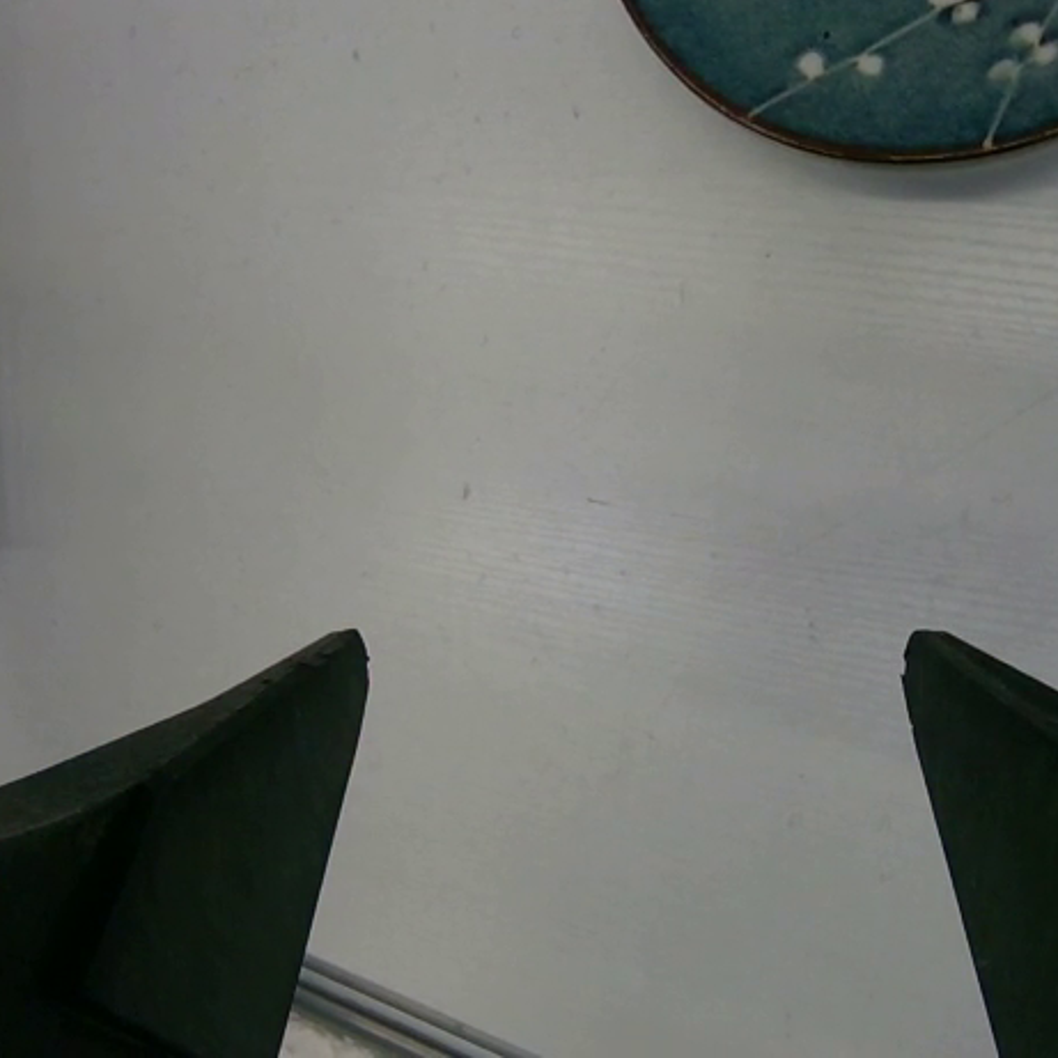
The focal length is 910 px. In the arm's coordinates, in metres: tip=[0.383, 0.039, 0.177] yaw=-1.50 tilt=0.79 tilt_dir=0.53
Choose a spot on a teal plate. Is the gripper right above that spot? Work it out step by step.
Teal plate: pixel (857, 58)
Spot straight below the gripper: (853, 505)
Error right in the picture ≈ 0.006 m
Error up in the picture ≈ 0.136 m
Picture right, in the arm's axes = (cos(yaw), sin(yaw)) = (cos(-1.50), sin(-1.50)) = (0.071, -0.997)
Picture up, in the arm's axes = (-sin(yaw), cos(yaw)) = (0.997, 0.071)
Move = error right * picture right + error up * picture up = 0.006 * (0.071, -0.997) + 0.136 * (0.997, 0.071) = (0.136, 0.004) m
Target = tip + move = (0.383, 0.039) + (0.136, 0.004) = (0.519, 0.043) m
Length of the move = sqrt(0.136^2 + 0.004^2) = 0.136 m
Lined up (within 0.02 m)? 0.136 >= 0.02, so no
